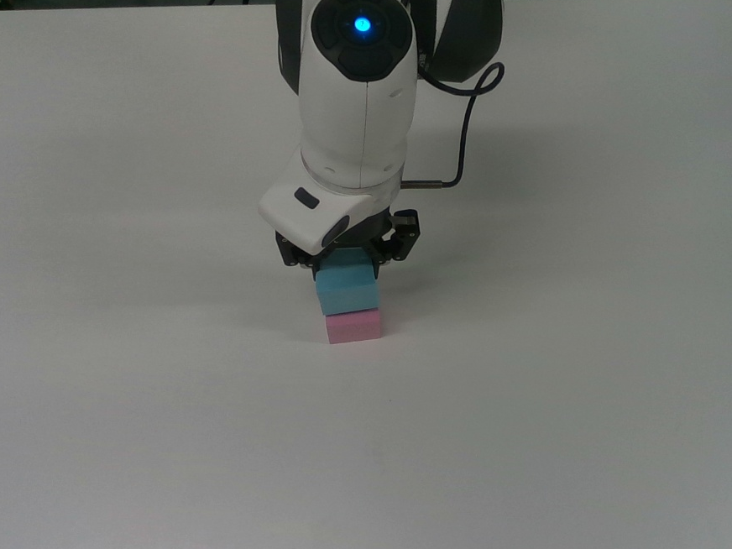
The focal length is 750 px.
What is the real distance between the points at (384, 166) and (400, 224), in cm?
15.0
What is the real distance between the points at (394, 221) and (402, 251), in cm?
4.3
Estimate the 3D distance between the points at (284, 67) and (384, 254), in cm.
24.9
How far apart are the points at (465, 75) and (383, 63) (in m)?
0.148
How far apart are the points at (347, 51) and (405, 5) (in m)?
0.101
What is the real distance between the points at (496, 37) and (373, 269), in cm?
28.8
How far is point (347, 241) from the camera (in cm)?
67.5
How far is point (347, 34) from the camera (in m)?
0.492
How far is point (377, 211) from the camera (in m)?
0.631
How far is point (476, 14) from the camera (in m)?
0.572
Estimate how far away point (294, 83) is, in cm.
57.7
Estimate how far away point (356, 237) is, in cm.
67.2
